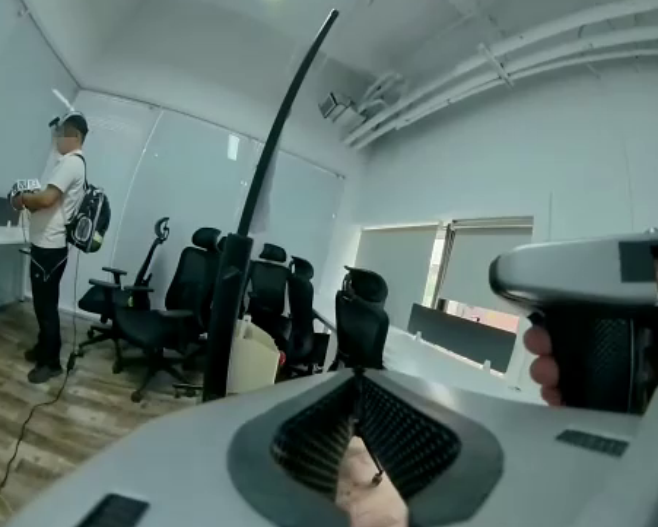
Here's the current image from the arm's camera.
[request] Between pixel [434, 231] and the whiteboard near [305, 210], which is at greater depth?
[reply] whiteboard near [305, 210]
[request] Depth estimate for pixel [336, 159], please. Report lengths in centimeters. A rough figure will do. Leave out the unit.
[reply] 275
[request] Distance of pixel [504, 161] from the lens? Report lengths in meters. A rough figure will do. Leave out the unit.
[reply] 1.24
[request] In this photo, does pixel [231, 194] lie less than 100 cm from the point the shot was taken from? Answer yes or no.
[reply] no
